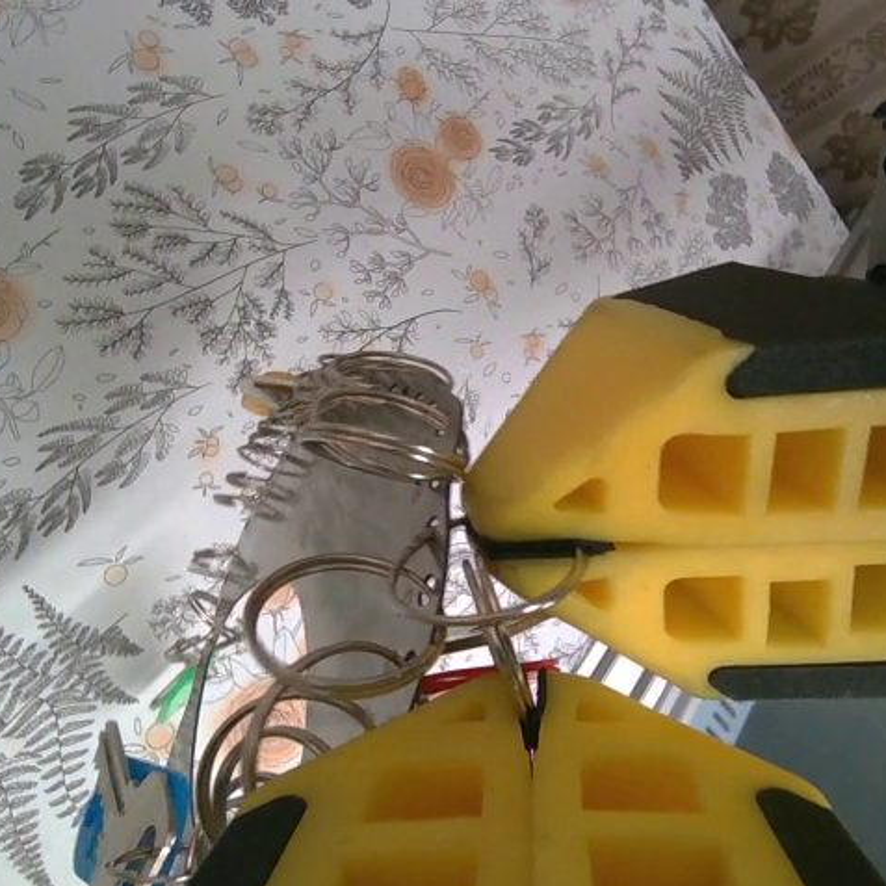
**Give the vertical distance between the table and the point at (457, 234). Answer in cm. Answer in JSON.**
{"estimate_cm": 0}

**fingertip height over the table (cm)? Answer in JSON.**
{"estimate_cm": 25}

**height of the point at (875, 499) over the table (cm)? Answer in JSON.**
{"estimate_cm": 29}

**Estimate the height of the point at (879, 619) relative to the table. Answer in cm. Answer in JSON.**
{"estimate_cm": 28}

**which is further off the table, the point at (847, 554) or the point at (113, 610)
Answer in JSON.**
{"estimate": "point at (847, 554)"}

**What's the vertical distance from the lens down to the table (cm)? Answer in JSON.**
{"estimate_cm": 33}

